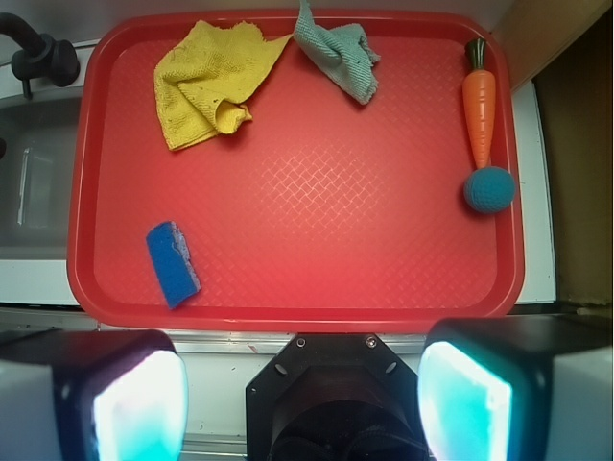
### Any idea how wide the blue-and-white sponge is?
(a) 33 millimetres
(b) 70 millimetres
(a)

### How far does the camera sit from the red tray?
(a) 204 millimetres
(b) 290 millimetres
(b)

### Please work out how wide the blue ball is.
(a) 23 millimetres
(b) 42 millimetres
(b)

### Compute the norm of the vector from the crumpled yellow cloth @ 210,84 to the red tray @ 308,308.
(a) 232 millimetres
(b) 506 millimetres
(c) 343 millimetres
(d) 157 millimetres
(a)

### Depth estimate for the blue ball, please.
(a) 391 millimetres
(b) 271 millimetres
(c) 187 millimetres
(b)

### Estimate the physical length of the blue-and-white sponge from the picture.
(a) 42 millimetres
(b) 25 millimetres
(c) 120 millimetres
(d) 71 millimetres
(d)

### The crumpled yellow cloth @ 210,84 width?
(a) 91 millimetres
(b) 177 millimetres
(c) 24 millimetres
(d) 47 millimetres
(a)

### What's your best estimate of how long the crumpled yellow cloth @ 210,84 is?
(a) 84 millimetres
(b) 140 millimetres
(b)

